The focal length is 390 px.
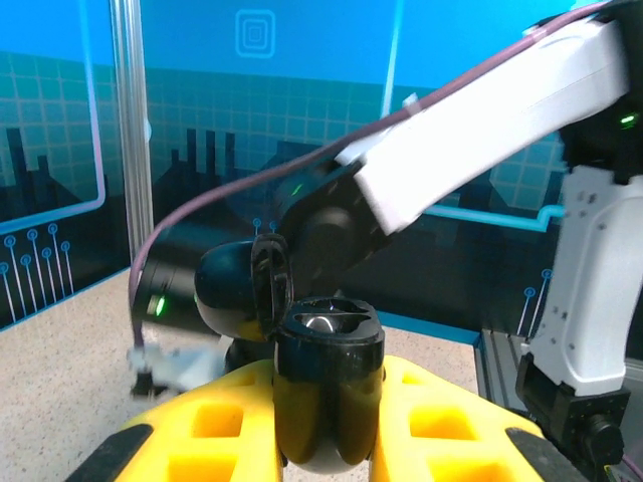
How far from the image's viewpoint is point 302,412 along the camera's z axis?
66mm

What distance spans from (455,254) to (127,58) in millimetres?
710

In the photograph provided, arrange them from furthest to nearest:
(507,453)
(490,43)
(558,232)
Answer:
1. (558,232)
2. (490,43)
3. (507,453)

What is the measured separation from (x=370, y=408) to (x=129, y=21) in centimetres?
86.1

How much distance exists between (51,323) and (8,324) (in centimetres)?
7.6

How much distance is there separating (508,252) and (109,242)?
2.526ft

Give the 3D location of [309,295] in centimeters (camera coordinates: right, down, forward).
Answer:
(-0.7, 3.4, 23.8)

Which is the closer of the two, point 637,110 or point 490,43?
point 637,110

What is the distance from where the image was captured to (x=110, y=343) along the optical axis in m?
0.584

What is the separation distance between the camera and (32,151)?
621mm

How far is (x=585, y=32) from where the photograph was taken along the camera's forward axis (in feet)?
0.769

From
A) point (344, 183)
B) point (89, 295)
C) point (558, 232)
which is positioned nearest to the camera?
point (344, 183)

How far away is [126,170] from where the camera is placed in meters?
0.805

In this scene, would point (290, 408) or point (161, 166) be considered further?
point (161, 166)

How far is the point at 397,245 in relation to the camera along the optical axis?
2.353 ft

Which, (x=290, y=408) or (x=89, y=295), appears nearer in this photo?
(x=290, y=408)

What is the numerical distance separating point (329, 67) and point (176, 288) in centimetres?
54.1

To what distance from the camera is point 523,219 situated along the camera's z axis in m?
0.640

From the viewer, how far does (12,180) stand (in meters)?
0.599

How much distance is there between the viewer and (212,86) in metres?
0.731

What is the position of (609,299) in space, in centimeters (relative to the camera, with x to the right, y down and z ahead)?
(23.4, 4.8, 31.5)

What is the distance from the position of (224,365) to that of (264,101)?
0.535 m

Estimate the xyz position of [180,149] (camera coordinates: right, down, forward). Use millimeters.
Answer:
(-286, -185, 790)
